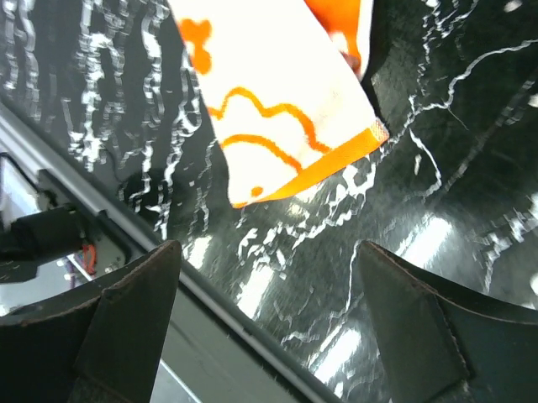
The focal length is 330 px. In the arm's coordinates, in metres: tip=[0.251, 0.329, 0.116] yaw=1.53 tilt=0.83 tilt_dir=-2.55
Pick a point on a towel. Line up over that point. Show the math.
Towel: pixel (294, 119)
Where the gripper would land: (347, 203)
Error right in the picture ≈ -0.029 m
Error up in the picture ≈ 0.058 m
Picture right, in the arm's axes = (cos(yaw), sin(yaw)) = (cos(1.53), sin(1.53)) = (0.041, 0.999)
Picture up, in the arm's axes = (-sin(yaw), cos(yaw)) = (-0.999, 0.041)
Move = error right × picture right + error up × picture up = -0.029 × (0.041, 0.999) + 0.058 × (-0.999, 0.041) = (-0.059, -0.027) m
Target = tip + move = (0.251, 0.329) + (-0.059, -0.027) = (0.192, 0.302) m
Length of the move = √((-0.059)² + (-0.027)²) = 0.065 m
Lined up to begin with (within 0.02 m)? 0.065 ≥ 0.02, so no
